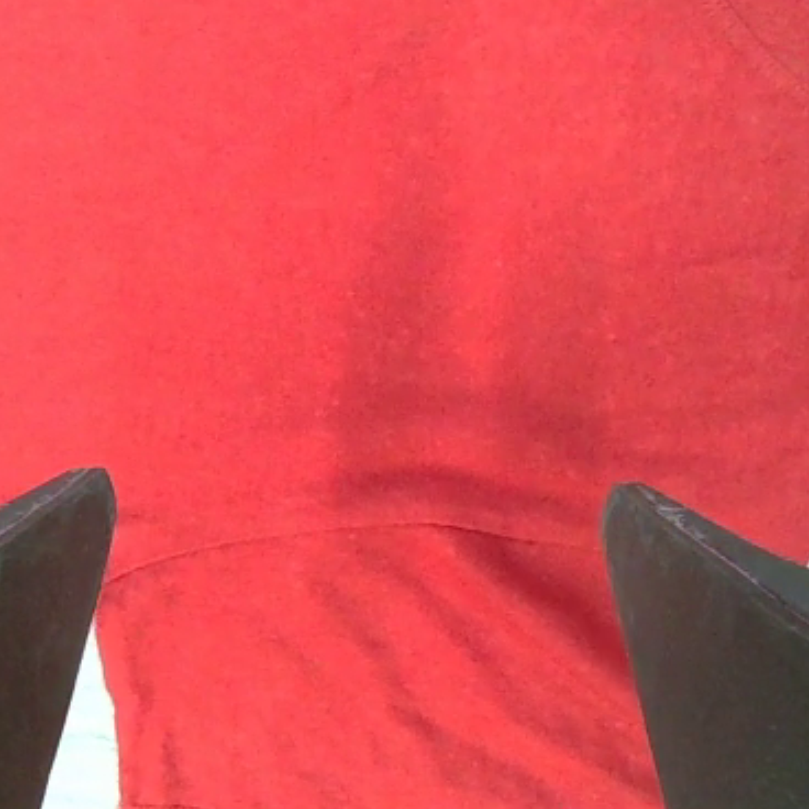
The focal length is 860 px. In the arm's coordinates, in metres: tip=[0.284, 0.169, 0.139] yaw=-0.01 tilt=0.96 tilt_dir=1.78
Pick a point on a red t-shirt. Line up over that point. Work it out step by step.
Red t-shirt: at (377, 212)
Where the gripper would land: (476, 474)
Error right in the image: about -0.031 m
Error up in the image: about 0.083 m
Image right, in the arm's axes = (cos(yaw), sin(yaw)) = (cos(-0.01), sin(-0.01)) = (1.000, -0.010)
Image up, in the arm's axes = (-sin(yaw), cos(yaw)) = (0.010, 1.000)
Move = error right * image right + error up * image up = -0.031 * (1.000, -0.010) + 0.083 * (0.010, 1.000) = (-0.030, 0.083) m
Target = tip + move = (0.284, 0.169) + (-0.030, 0.083) = (0.254, 0.252) m
Distance to move = sqrt((-0.030)^2 + 0.083^2) = 0.088 m
Lined up already (within 0.02 m)? 0.088 >= 0.02, so no
